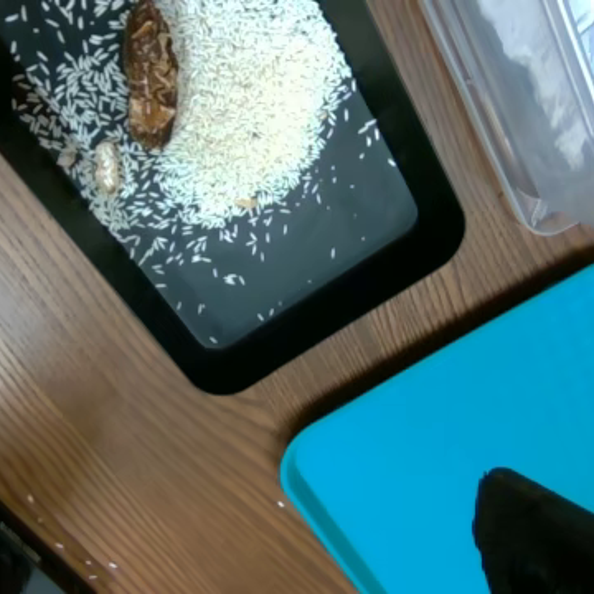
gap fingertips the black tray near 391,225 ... 11 in.
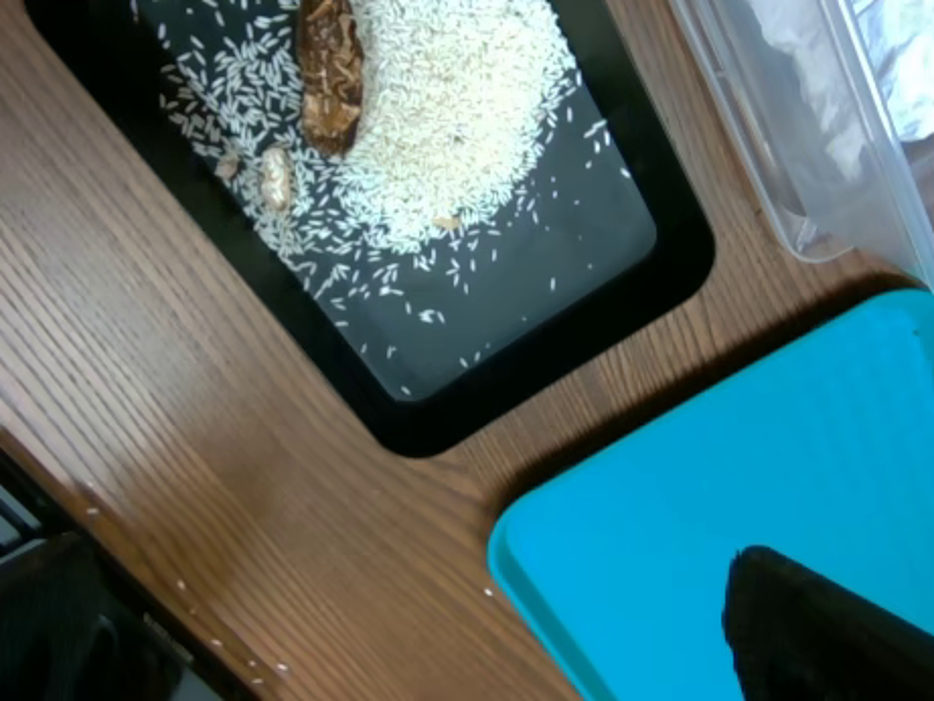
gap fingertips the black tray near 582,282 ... 11 in.
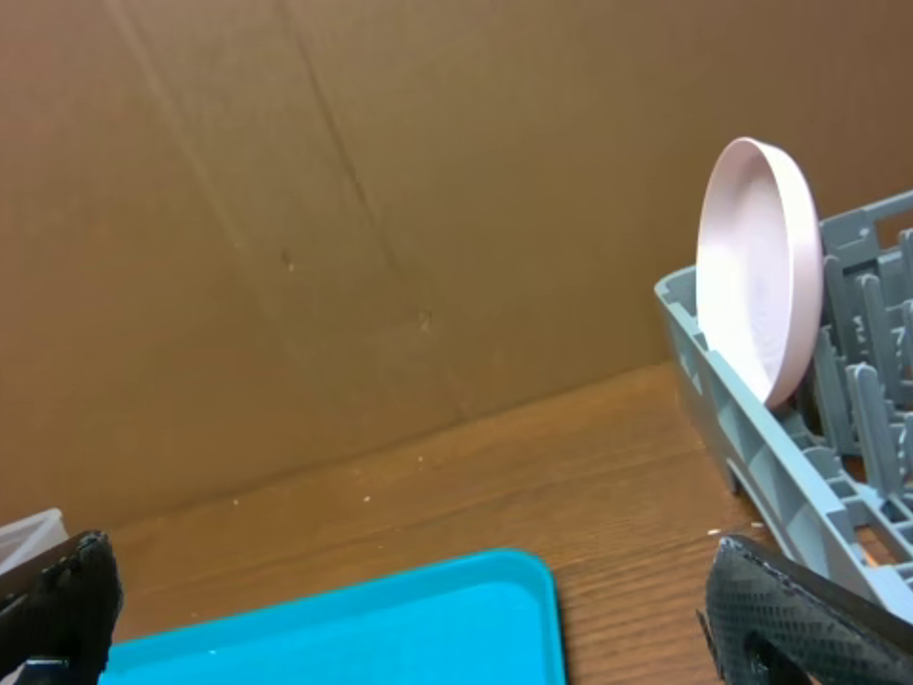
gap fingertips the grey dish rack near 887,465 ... 13 in.
